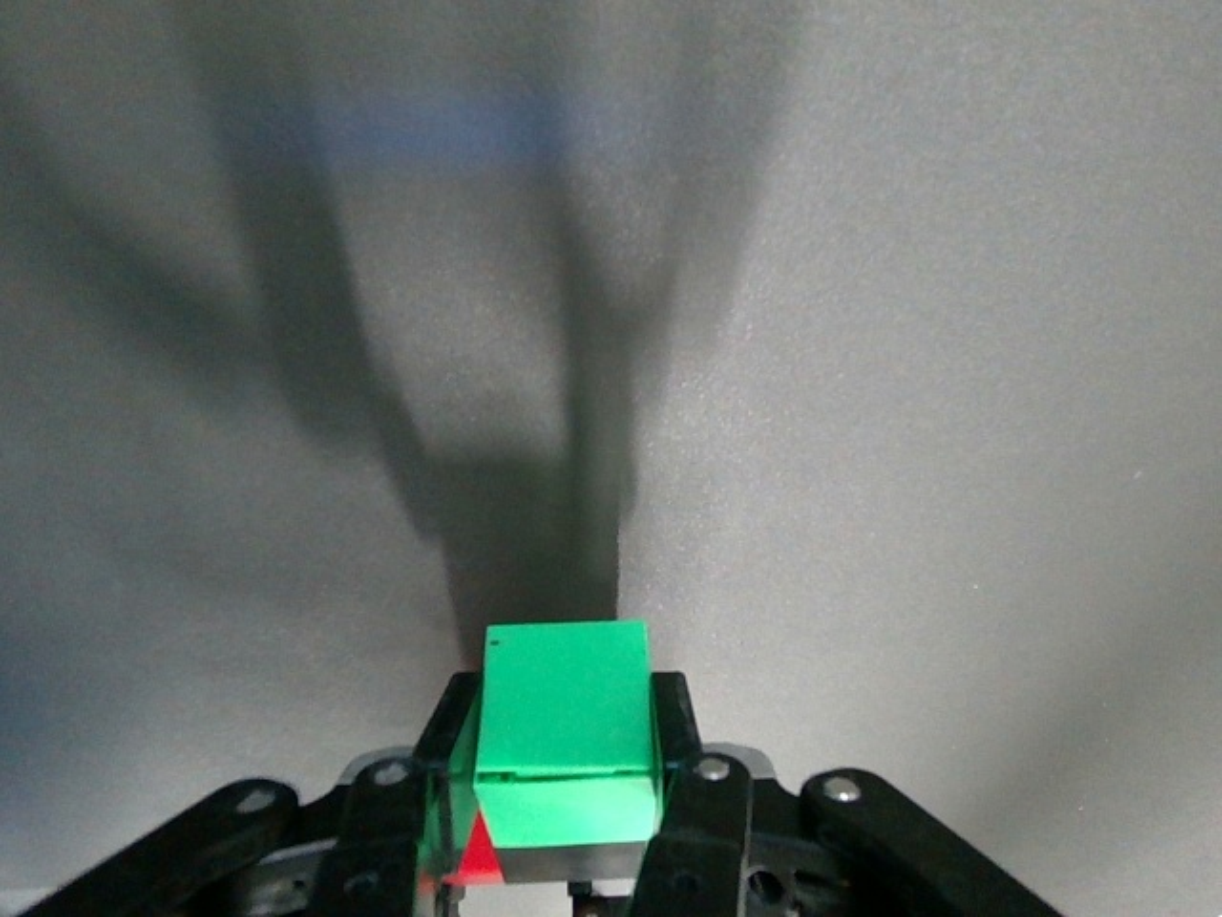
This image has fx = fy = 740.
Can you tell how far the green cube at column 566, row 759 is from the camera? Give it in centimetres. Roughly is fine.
13 cm

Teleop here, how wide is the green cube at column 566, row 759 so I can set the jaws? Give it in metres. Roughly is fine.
0.03 m

